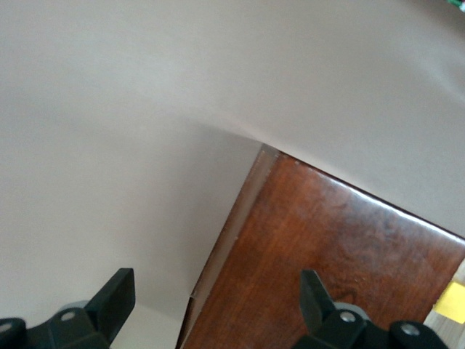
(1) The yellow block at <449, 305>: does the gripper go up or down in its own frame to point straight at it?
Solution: Down.
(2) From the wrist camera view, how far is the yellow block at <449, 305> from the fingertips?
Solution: 0.392 m.
